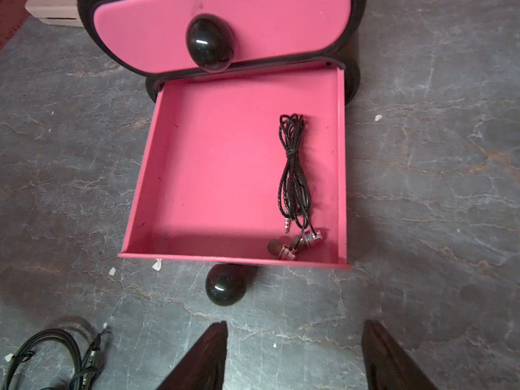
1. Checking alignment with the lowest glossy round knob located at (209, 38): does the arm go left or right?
Looks like left.
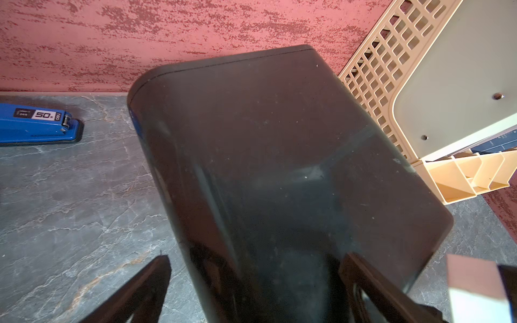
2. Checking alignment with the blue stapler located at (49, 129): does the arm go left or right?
Looks like left.
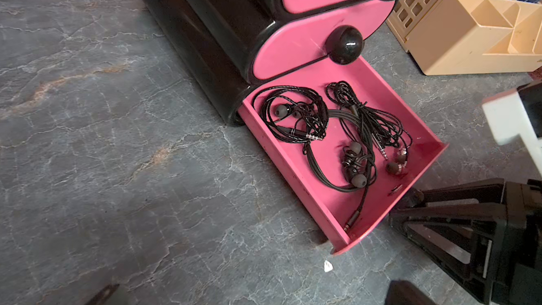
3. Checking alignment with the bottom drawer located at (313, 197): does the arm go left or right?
Looks like right.
